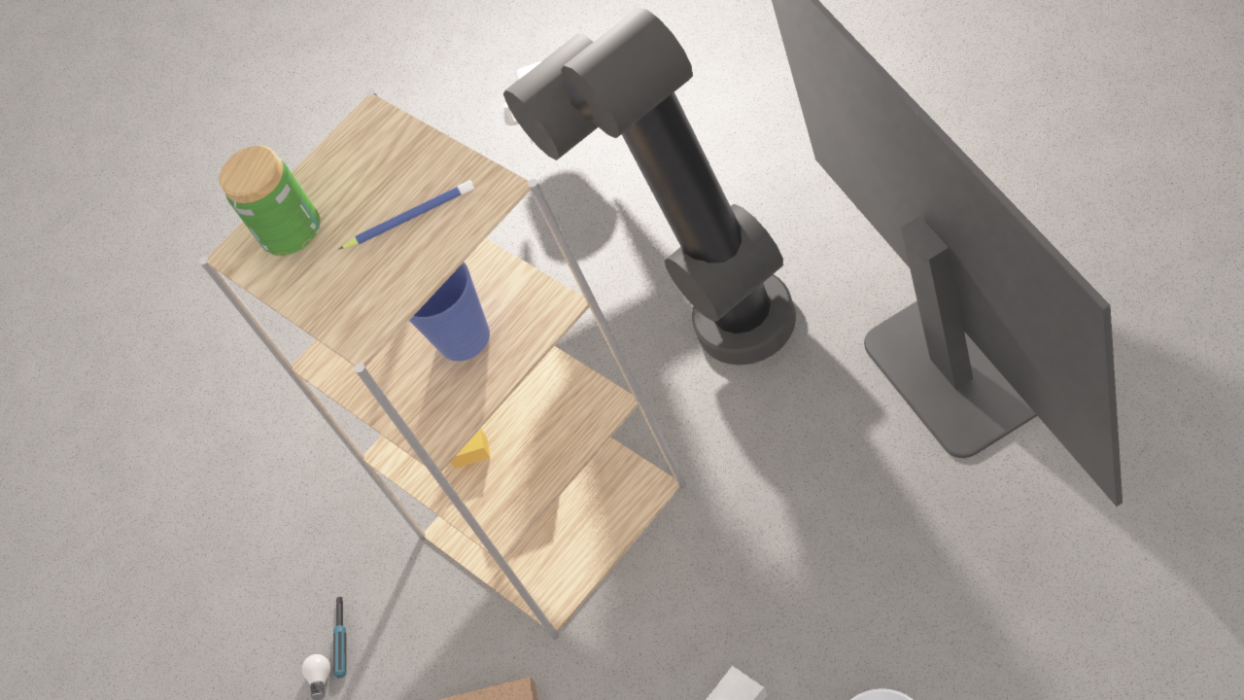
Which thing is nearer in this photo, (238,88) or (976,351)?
(976,351)

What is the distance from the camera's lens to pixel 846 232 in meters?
2.239

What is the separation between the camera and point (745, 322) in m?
2.136

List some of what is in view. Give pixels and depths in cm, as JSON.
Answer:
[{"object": "pen", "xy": [410, 214], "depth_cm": 162.6}, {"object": "screwdriver", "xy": [339, 643], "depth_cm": 208.9}]

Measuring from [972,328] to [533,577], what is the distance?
60.0 centimetres

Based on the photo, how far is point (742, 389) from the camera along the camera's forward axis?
215.1 cm

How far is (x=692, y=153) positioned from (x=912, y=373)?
396 millimetres

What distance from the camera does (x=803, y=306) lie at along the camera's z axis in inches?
86.39

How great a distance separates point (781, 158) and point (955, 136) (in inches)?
9.17

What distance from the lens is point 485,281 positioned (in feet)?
5.998

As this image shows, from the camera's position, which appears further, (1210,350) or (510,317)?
(1210,350)

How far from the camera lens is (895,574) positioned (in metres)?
1.962

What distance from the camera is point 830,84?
6.282ft

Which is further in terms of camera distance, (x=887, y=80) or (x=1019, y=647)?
(x=1019, y=647)

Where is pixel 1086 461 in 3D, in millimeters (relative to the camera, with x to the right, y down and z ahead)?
(491, 118, 1826)

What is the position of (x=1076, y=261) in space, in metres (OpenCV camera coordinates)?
(0.560, -0.110, 2.123)

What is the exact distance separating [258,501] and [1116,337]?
43.50 inches

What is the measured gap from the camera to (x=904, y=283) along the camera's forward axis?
2173 millimetres
